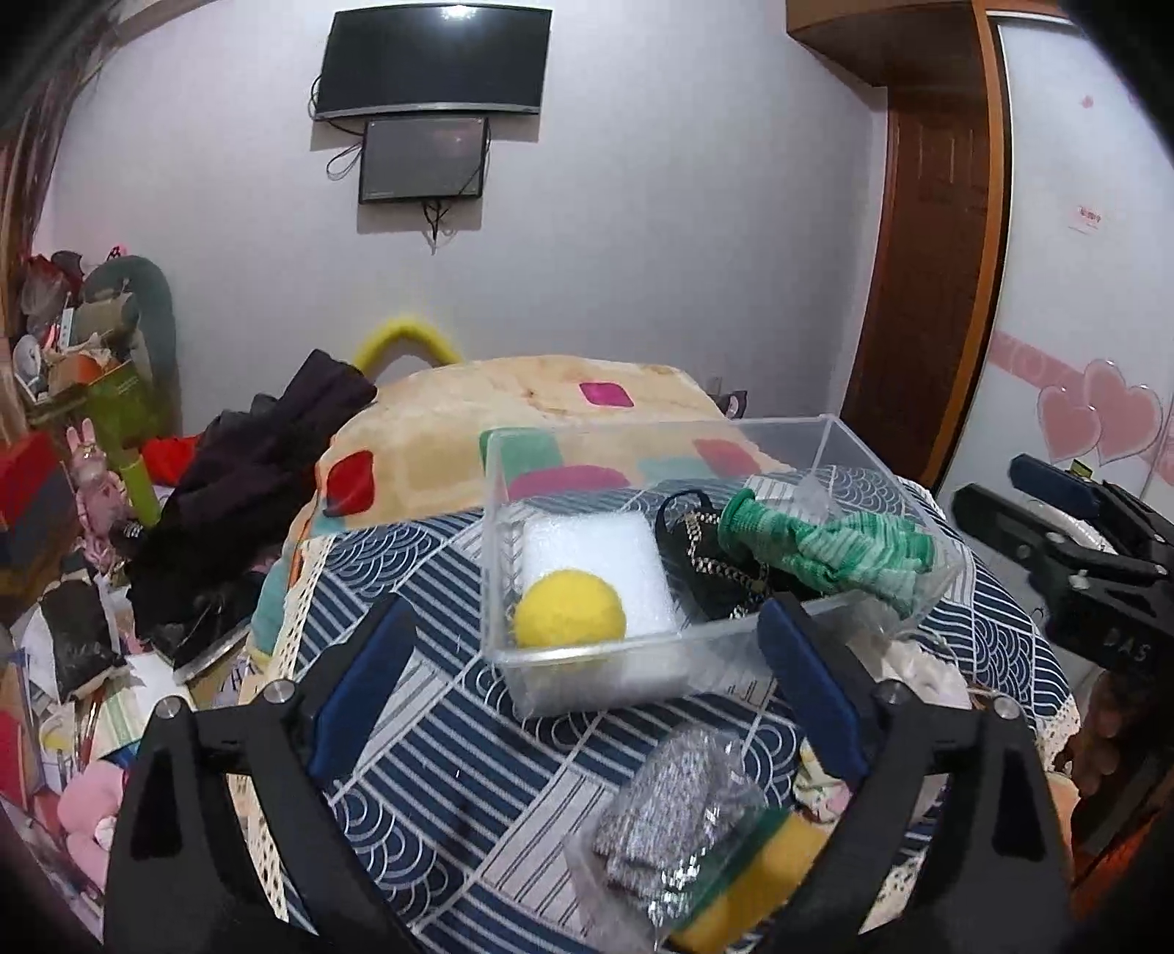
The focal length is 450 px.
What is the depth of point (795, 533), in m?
0.203
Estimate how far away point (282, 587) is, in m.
0.450
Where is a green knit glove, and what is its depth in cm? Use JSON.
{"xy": [844, 547], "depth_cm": 18.3}
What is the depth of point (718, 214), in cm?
152.7
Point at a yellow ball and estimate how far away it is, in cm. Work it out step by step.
Pixel: (569, 610)
Opposite edges: (512, 612), (621, 605)
Size in pixels = √((621 − 512)² + (612 − 605)²) = 109 px
True size ≈ 4.7 cm
Depth = focal length × true size / size in pixels = 450 × 4.7 / 109 = 19.4 cm
